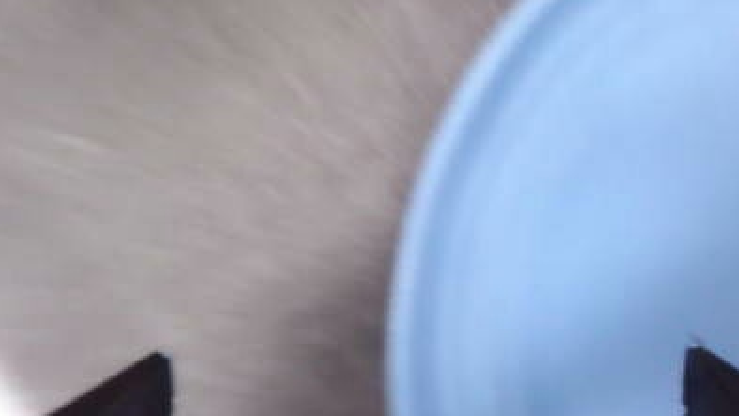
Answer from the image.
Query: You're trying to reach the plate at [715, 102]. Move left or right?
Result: right
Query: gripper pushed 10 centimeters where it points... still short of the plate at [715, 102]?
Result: nope
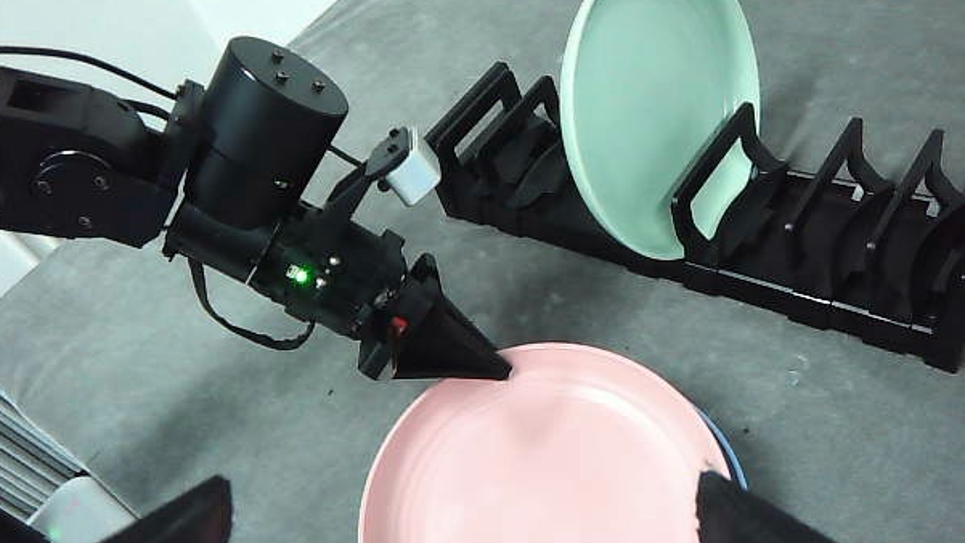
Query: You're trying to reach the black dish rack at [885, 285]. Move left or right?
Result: right
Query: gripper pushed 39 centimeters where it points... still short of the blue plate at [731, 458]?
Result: nope
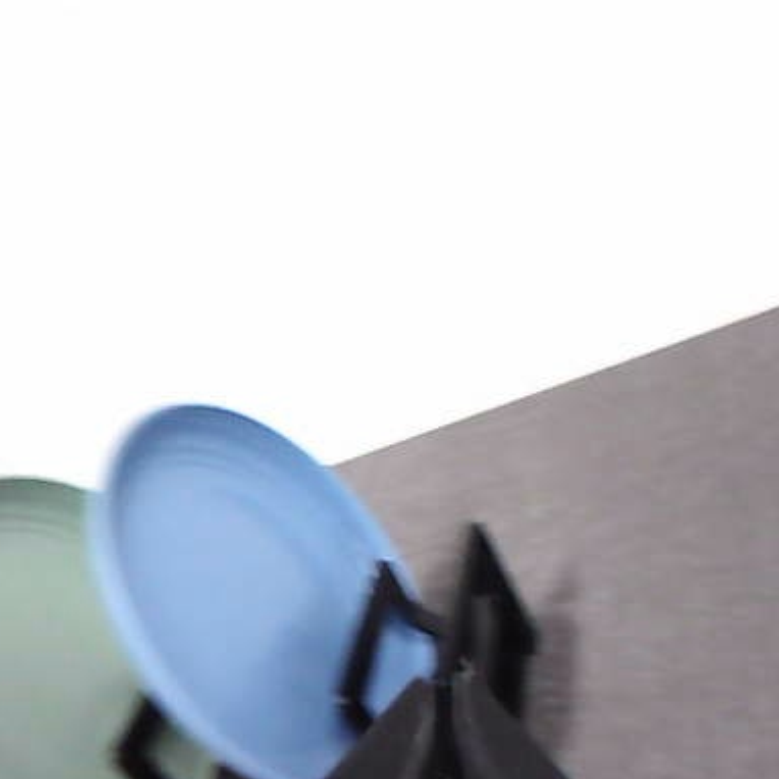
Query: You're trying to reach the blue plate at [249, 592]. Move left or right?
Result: left
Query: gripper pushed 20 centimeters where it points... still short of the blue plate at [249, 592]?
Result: yep
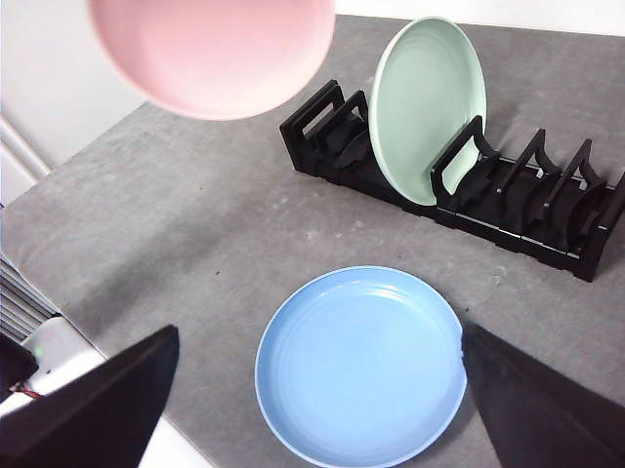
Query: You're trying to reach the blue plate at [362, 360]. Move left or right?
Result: right
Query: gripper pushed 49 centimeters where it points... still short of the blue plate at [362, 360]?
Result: nope
